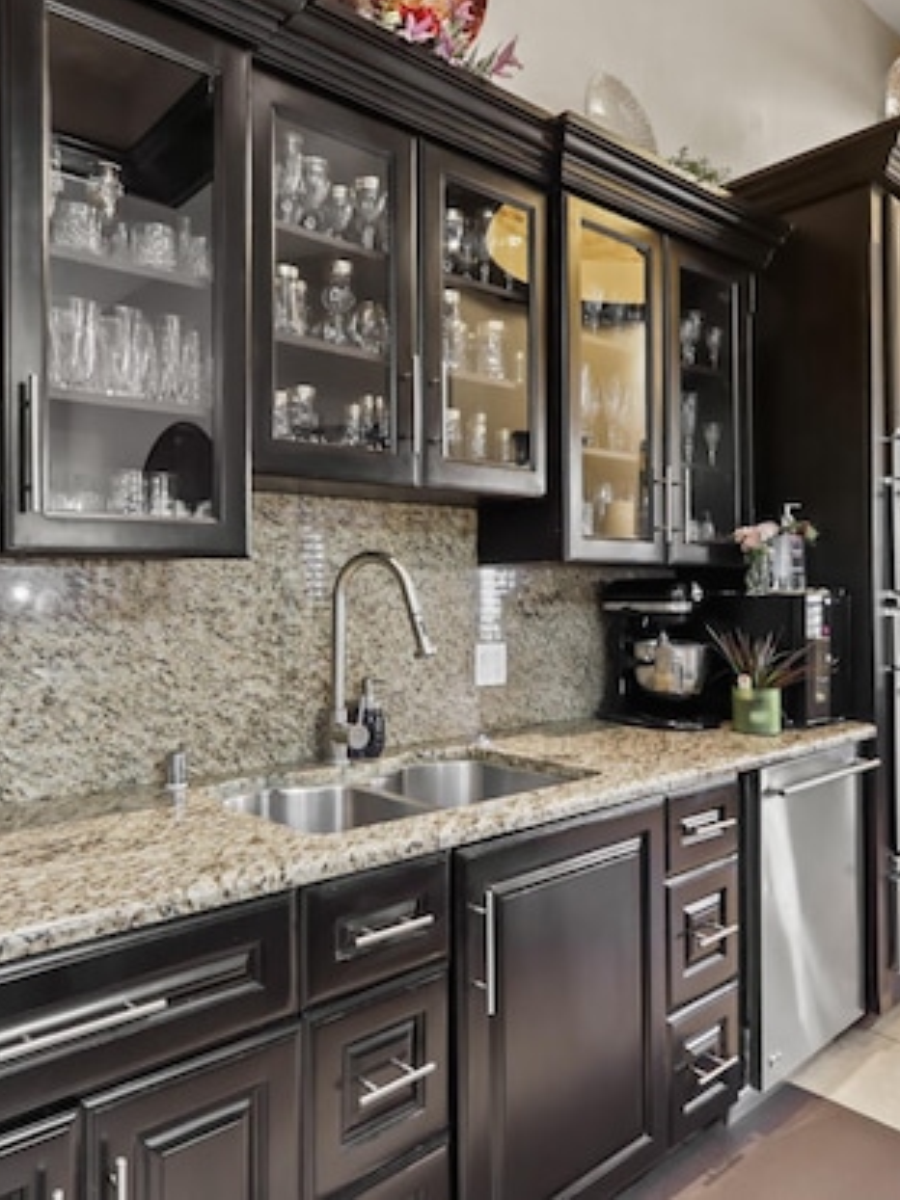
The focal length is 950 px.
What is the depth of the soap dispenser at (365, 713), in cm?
221.3
